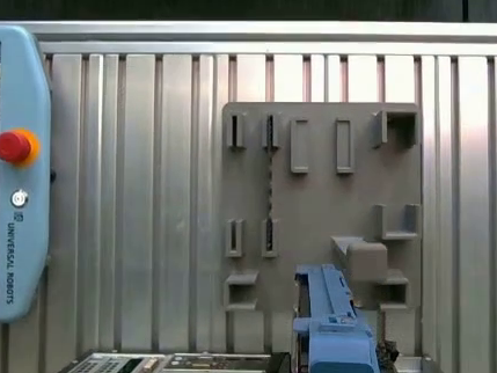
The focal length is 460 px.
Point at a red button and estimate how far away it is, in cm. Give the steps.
Location: (13, 147)
Opposite edges: (12, 132), (12, 162)
Size in the image = 162 - 132 = 30 px
Actual size ≈ 2.8 cm
Depth = focal length · actual size / size in the image = 460 · 2.8 / 30 = 42.9 cm
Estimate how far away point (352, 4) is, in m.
1.31
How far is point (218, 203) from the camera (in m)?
0.48
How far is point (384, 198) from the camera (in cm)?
47.9
